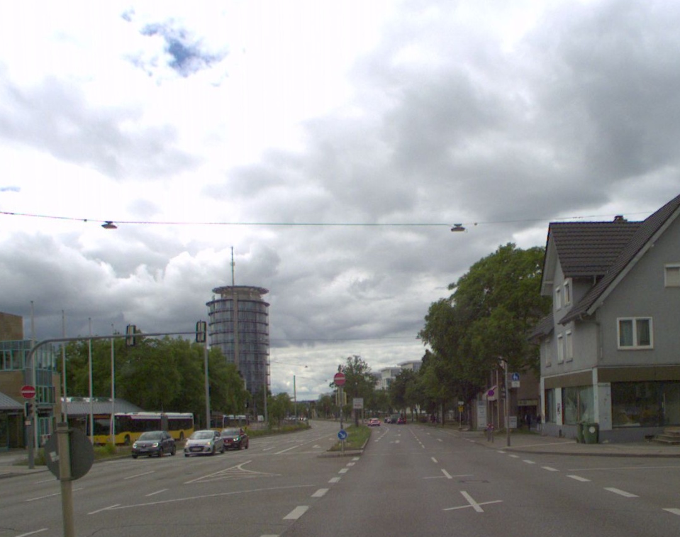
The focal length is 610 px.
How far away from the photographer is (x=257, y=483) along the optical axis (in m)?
15.7

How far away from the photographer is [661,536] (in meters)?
6.75

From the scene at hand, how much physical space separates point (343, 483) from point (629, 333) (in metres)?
18.6

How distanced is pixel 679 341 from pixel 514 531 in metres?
24.1

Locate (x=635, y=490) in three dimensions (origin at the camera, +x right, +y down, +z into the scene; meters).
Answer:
(5.97, 4.33, 11.20)

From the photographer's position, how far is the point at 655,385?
30274 mm

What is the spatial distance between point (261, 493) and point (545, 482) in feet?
21.5

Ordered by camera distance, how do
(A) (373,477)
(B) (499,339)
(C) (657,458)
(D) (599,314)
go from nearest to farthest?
(A) (373,477)
(C) (657,458)
(D) (599,314)
(B) (499,339)

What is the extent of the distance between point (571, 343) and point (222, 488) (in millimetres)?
23546

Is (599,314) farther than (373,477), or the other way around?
(599,314)

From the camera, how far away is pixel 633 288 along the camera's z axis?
28.0 meters

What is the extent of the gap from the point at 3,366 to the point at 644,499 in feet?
174

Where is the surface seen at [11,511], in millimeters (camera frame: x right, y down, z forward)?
(-6645, 4879, 12297)

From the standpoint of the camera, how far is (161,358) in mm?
75853

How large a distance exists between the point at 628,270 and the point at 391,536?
24.2 m

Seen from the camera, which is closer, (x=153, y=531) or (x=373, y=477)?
(x=153, y=531)

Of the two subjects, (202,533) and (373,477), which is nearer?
(202,533)

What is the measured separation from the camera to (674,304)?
27.6 metres

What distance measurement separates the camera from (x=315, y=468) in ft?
65.4

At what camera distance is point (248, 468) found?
22.0m

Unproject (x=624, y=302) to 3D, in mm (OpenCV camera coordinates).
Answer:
(13434, 1491, 27896)

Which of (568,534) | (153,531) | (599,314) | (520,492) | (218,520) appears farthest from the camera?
(599,314)

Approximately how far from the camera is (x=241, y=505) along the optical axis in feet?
36.8
